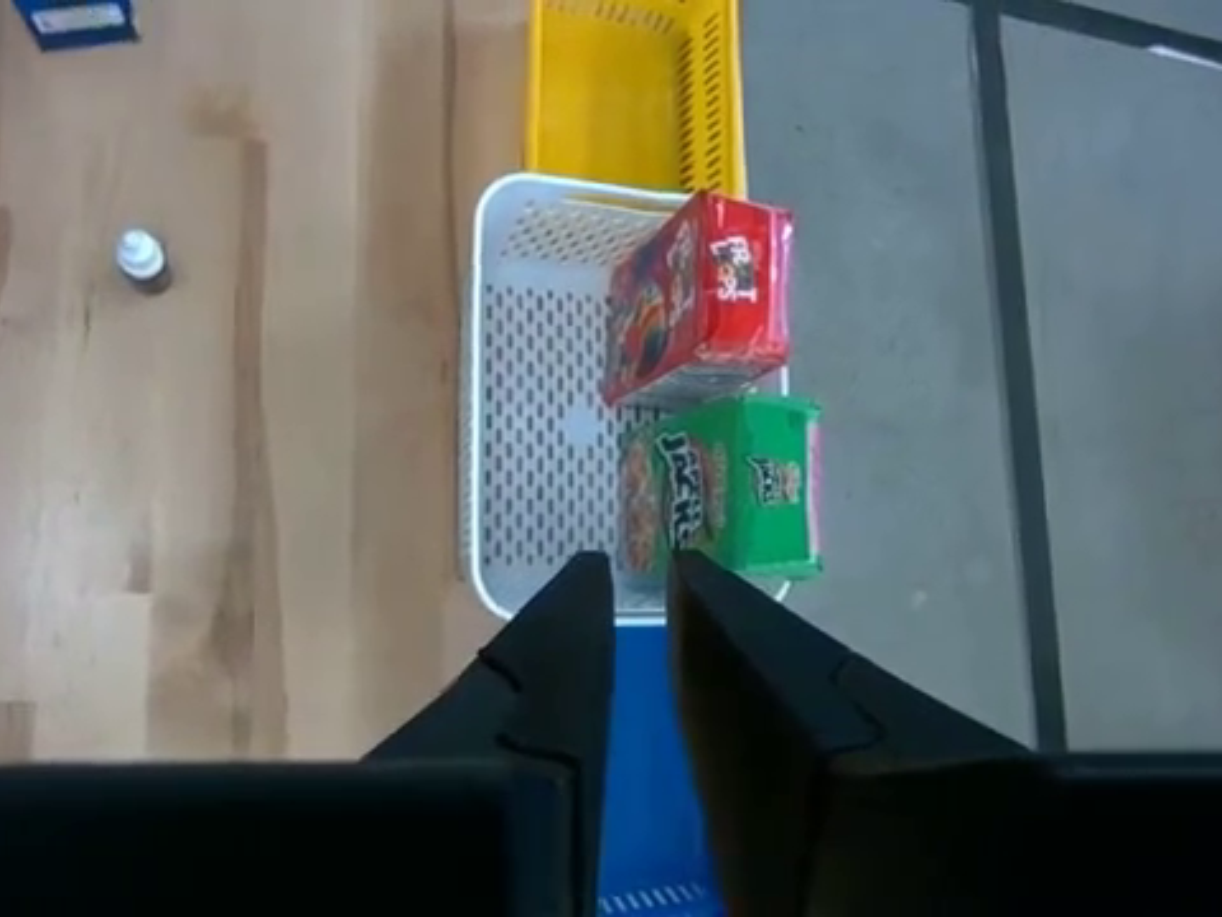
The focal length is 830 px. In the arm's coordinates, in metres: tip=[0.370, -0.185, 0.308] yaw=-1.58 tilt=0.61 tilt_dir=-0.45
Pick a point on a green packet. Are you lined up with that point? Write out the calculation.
Green packet: at (719, 469)
Going straight down, the gripper lands at: (415, 600)
Error right in the picture: about 0.113 m
Error up in the picture: about 0.054 m
Picture right, in the arm's axes = (cos(yaw), sin(yaw)) = (cos(-1.58), sin(-1.58)) = (-0.009, -1.000)
Picture up, in the arm's axes = (-sin(yaw), cos(yaw)) = (1.000, -0.009)
Move = error right * picture right + error up * picture up = 0.113 * (-0.009, -1.000) + 0.054 * (1.000, -0.009) = (0.053, -0.113) m
New position = tip + move = (0.370, -0.185) + (0.053, -0.113) = (0.423, -0.298) m
Distance to move = sqrt(0.053^2 + (-0.113)^2) = 0.125 m
Lined up (within 0.02 m)? 0.125 >= 0.02, so no
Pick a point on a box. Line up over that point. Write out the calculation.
Box: at (696, 332)
Going straight down, the gripper lands at: (415, 600)
Error right in the picture: about 0.098 m
Error up in the picture: about 0.109 m
Picture right, in the arm's axes = (cos(yaw), sin(yaw)) = (cos(-1.58), sin(-1.58)) = (-0.009, -1.000)
Picture up, in the arm's axes = (-sin(yaw), cos(yaw)) = (1.000, -0.009)
Move = error right * picture right + error up * picture up = 0.098 * (-0.009, -1.000) + 0.109 * (1.000, -0.009) = (0.108, -0.099) m
New position = tip + move = (0.370, -0.185) + (0.108, -0.099) = (0.478, -0.284) m
Distance to move = sqrt(0.108^2 + (-0.099)^2) = 0.147 m
Already lined up (within 0.02 m)? 0.147 >= 0.02, so no
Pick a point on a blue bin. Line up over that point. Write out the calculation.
Blue bin: at (658, 880)
Going straight down, the gripper lands at: (415, 600)
Error right in the picture: about 0.129 m
Error up in the picture: about -0.141 m
Picture right, in the arm's axes = (cos(yaw), sin(yaw)) = (cos(-1.58), sin(-1.58)) = (-0.009, -1.000)
Picture up, in the arm's axes = (-sin(yaw), cos(yaw)) = (1.000, -0.009)
Move = error right * picture right + error up * picture up = 0.129 * (-0.009, -1.000) + (-0.141) * (1.000, -0.009) = (-0.142, -0.128) m
New position = tip + move = (0.370, -0.185) + (-0.142, -0.128) = (0.228, -0.313) m
Distance to move = sqrt((-0.142)^2 + (-0.128)^2) = 0.191 m
Already lined up (within 0.02 m)? 0.191 >= 0.02, so no
